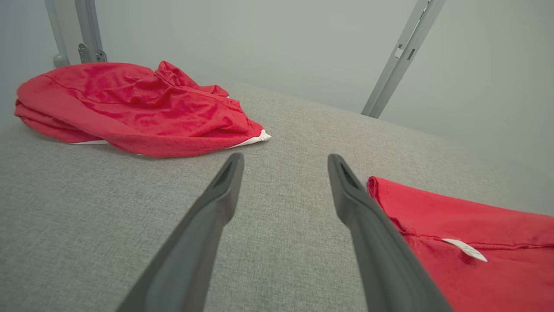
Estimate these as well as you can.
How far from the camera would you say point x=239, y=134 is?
27.3 cm
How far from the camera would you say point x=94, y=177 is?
19.2 cm
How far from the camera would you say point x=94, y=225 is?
16.3 cm
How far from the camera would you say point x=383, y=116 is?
78.9 cm
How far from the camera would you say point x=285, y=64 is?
70.8 cm
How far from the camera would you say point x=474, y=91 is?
69.3 cm
